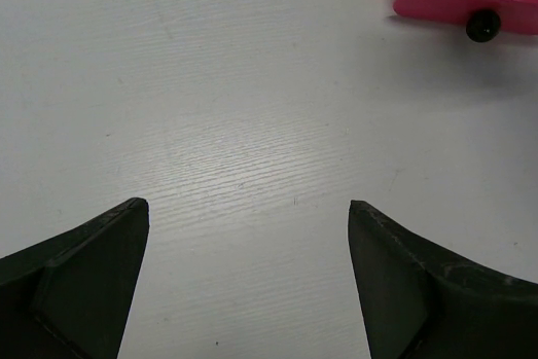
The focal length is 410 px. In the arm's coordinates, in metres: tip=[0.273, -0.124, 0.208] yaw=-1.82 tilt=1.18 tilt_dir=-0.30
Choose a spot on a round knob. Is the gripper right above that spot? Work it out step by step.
Round knob: at (482, 24)
Where the gripper would land: (223, 251)
Gap right in the picture ≈ 0.238 m
Gap up in the picture ≈ 0.212 m
Picture right, in the arm's axes = (cos(yaw), sin(yaw)) = (cos(-1.82), sin(-1.82)) = (-0.247, -0.969)
Picture up, in the arm's axes = (-sin(yaw), cos(yaw)) = (0.969, -0.247)
Move = gap right × picture right + gap up × picture up = 0.238 × (-0.247, -0.969) + 0.212 × (0.969, -0.247) = (0.147, -0.283) m
Target = tip + move = (0.273, -0.124) + (0.147, -0.283) = (0.420, -0.407) m
Length of the move = √(0.147² + (-0.283)²) = 0.319 m
Lined up (within 0.02 m)? 0.319 ≥ 0.02, so no
